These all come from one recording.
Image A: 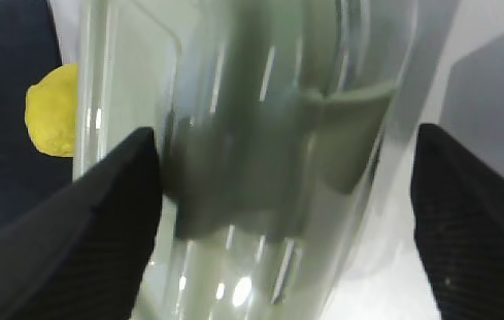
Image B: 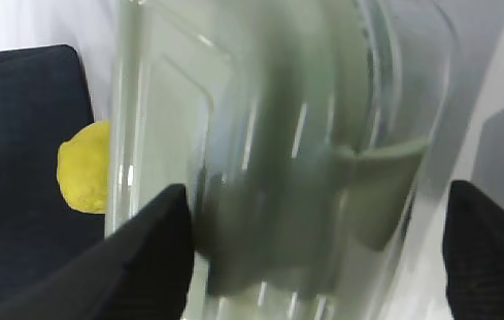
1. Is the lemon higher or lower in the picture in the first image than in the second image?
Higher
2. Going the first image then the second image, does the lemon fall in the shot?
Yes
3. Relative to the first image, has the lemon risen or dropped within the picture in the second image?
Dropped
